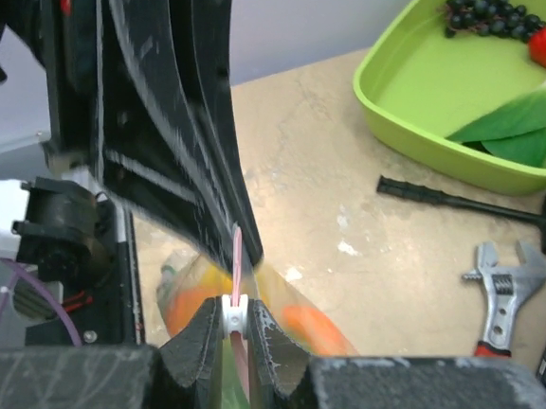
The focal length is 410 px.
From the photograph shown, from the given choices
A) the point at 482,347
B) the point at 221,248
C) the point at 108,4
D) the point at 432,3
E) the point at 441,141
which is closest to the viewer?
the point at 108,4

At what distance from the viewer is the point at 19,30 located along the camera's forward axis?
19.1 centimetres

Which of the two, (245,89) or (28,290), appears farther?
(245,89)

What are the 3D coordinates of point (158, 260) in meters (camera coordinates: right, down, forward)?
(-0.144, 0.071, 0.507)

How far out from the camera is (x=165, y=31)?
144 mm

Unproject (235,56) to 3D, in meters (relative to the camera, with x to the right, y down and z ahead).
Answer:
(-0.060, -0.235, 0.647)

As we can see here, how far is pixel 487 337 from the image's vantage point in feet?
1.362

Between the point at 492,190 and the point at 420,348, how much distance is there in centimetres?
21.1

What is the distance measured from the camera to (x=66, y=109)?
0.554 ft

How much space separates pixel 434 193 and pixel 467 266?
92mm

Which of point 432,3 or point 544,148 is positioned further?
point 432,3

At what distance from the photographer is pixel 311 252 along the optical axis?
493mm

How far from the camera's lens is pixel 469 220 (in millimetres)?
496

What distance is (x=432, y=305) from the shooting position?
17.64 inches

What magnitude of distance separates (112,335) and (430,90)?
0.538 metres

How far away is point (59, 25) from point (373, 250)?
0.411m

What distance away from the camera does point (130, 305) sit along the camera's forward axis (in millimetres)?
471
